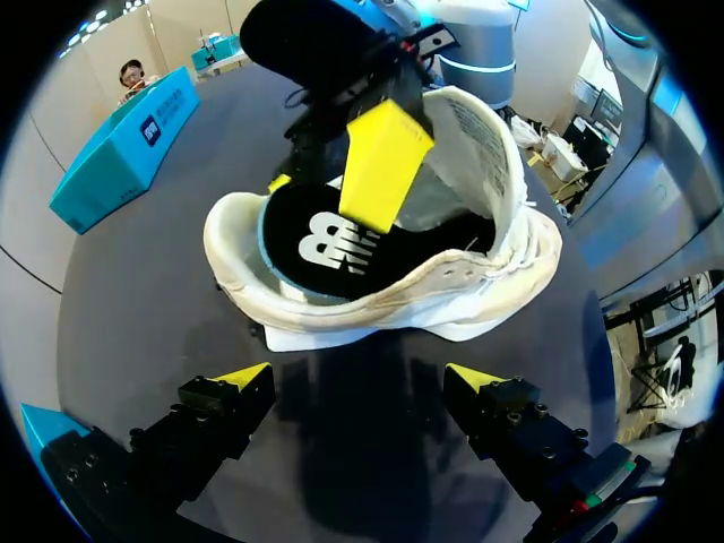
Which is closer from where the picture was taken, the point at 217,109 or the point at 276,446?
the point at 276,446

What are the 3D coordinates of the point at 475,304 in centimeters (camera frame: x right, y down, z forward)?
(7.9, 1.9, 14.9)

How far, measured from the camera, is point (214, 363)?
178mm

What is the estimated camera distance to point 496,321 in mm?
176

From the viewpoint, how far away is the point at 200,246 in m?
0.226

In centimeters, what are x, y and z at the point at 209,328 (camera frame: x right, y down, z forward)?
(-14.2, 4.9, 19.0)

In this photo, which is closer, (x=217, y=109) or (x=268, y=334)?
(x=268, y=334)

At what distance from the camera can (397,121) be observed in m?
0.077

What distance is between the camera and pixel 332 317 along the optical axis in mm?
113

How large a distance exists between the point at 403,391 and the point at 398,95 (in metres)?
0.194

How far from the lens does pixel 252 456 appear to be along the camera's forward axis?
0.146 m

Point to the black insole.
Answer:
(329, 240)

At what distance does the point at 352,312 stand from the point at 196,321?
179mm

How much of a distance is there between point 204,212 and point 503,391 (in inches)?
12.90

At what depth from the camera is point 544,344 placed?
18.3 cm

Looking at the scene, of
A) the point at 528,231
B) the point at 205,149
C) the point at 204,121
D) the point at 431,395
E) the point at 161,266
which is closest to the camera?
the point at 528,231

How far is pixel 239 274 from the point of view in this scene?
10.2cm

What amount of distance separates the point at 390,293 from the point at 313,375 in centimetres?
11.4
